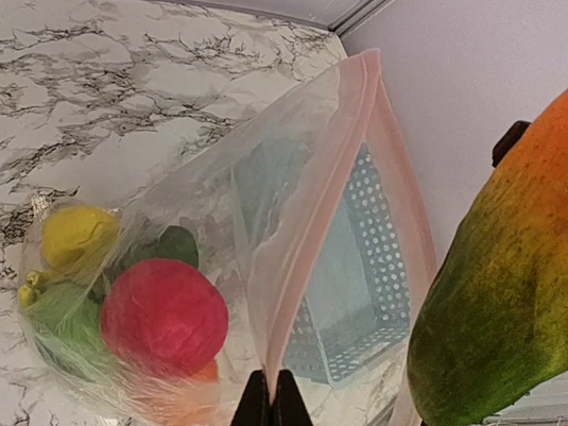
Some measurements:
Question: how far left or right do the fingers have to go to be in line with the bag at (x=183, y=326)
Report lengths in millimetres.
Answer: 50 mm to the left

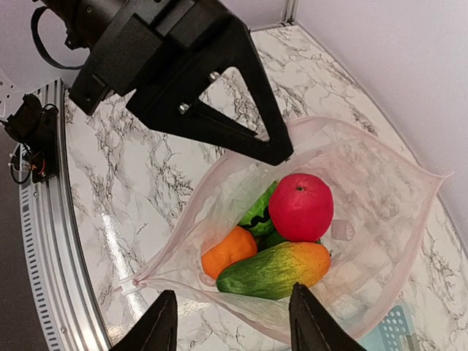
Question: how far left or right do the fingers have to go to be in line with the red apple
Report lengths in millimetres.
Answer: 73 mm to the right

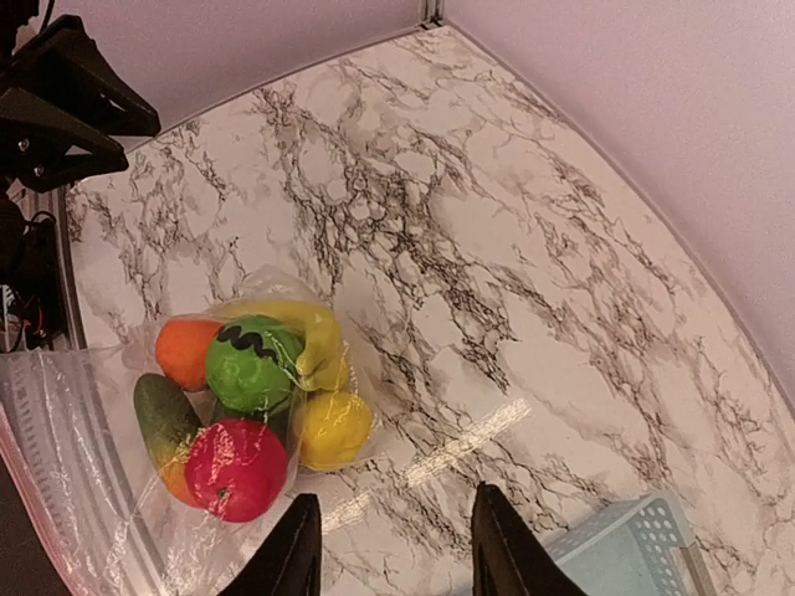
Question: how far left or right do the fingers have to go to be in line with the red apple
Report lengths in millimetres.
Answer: 103 mm to the left

